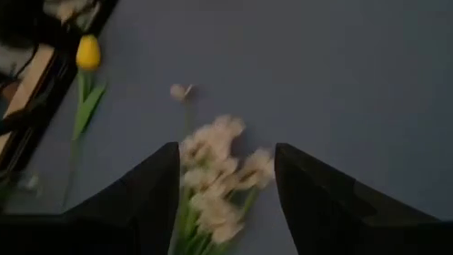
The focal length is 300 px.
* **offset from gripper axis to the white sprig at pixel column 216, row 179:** Right 0.2 cm, then down 10.0 cm.
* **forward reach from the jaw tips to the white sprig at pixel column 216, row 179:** 12.6 cm.
